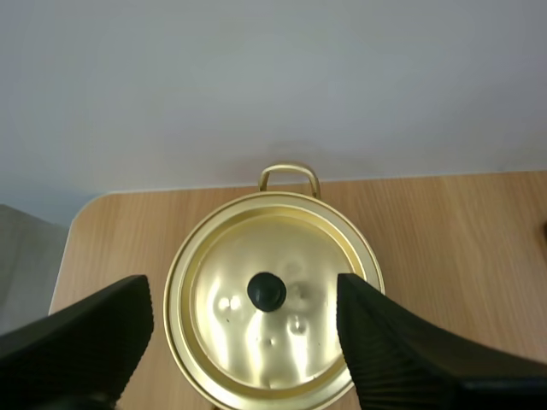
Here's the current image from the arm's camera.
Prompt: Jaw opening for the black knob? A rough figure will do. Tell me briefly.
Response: Probably around 3 centimetres.

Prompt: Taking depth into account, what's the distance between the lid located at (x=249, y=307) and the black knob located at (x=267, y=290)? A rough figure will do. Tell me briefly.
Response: I get 3 centimetres.

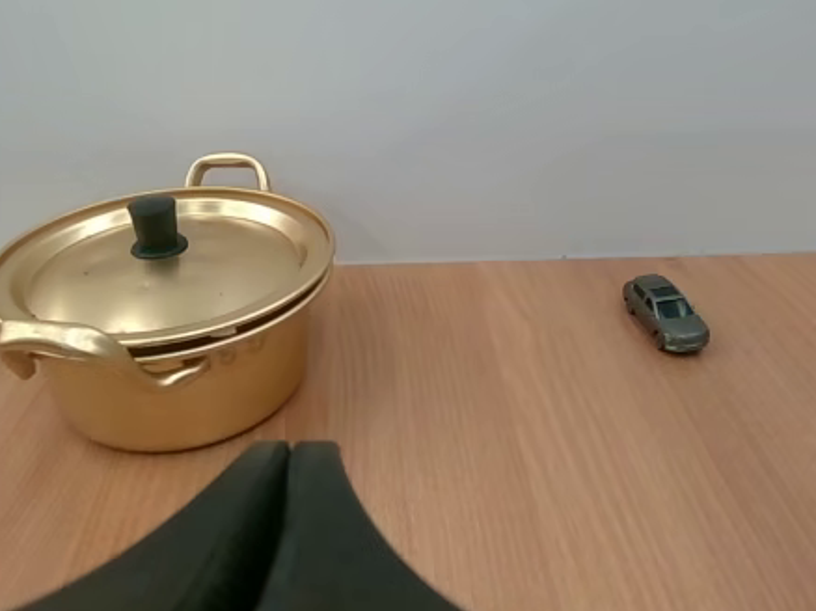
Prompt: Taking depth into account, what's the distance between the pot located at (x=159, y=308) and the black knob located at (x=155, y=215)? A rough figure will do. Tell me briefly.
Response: I get 5 centimetres.

